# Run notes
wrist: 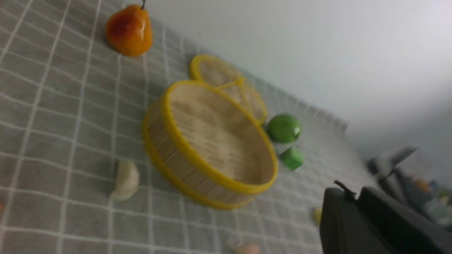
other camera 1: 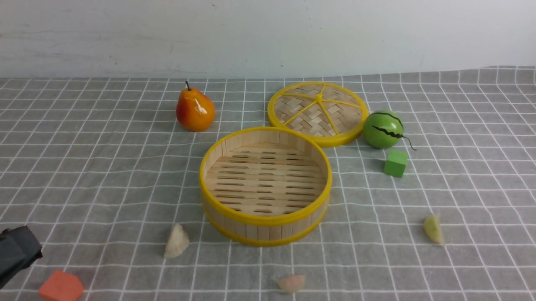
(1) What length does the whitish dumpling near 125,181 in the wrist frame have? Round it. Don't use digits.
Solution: Five centimetres.
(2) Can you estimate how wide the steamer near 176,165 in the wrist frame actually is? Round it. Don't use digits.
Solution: Twenty-one centimetres.
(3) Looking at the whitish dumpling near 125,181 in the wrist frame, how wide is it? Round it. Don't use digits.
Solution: Three centimetres.
